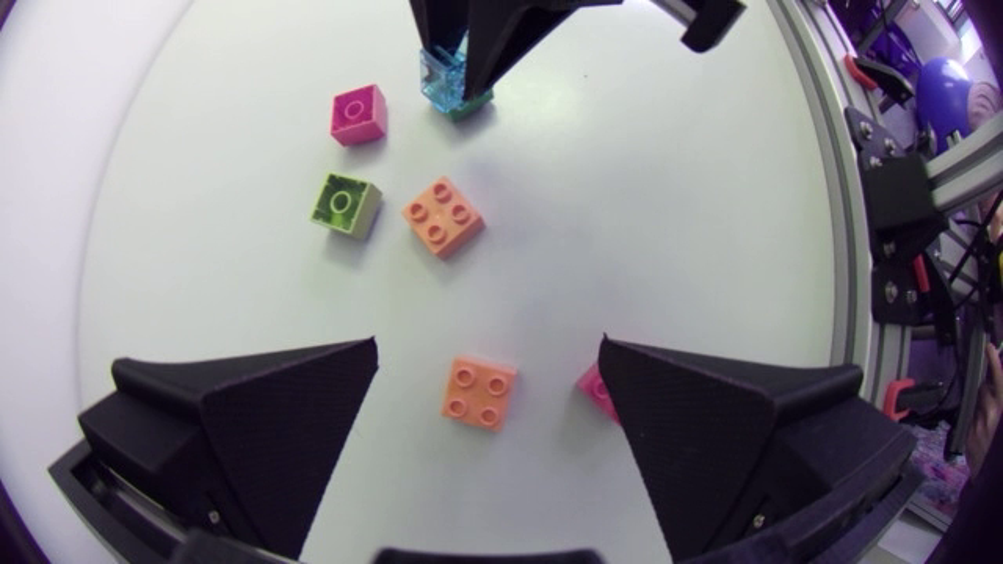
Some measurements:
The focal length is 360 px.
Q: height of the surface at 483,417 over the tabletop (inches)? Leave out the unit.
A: 0.7
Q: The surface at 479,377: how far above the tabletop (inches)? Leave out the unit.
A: 0.7
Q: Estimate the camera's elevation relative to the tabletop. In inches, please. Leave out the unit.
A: 7.4
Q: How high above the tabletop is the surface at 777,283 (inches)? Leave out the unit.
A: 0.0
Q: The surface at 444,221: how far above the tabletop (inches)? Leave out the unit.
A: 0.7
